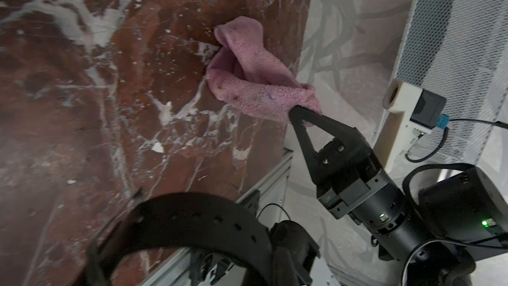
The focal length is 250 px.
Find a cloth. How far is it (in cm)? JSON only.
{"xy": [249, 79], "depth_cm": 29.4}
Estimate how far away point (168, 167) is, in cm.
27.3
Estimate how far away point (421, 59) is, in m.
0.474
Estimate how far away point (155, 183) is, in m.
0.260
